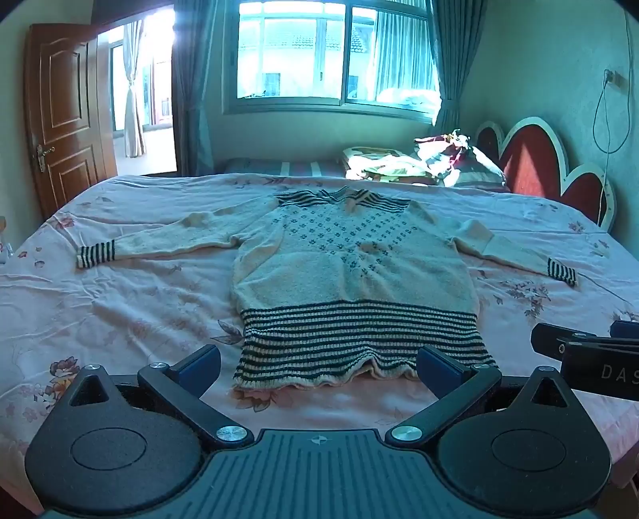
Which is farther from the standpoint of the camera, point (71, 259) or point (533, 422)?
point (71, 259)

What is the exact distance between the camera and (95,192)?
640 millimetres

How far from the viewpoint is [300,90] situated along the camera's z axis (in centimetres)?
198.4

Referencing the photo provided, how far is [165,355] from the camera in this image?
300mm

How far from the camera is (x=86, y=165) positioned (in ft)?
5.554

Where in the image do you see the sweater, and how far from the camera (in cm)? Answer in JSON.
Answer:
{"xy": [352, 276], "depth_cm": 43.9}

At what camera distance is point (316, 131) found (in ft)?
6.645

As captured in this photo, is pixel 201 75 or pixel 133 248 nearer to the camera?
pixel 133 248

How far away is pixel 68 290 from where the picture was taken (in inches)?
13.98

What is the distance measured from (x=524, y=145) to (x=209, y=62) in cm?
223.0

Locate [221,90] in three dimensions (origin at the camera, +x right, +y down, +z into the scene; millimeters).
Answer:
(-722, -1356, 1776)

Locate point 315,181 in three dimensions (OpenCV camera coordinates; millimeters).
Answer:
(-15, -261, 787)

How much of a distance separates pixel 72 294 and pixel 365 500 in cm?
50.9

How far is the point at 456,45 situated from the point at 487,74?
361 millimetres

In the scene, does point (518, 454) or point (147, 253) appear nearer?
point (518, 454)

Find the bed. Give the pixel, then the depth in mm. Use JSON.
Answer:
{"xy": [120, 311], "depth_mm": 341}

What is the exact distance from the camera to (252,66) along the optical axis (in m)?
1.809

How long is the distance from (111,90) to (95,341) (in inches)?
172.58

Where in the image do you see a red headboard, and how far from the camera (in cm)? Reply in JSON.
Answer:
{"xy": [531, 160], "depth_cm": 145.2}

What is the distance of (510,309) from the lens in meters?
0.406
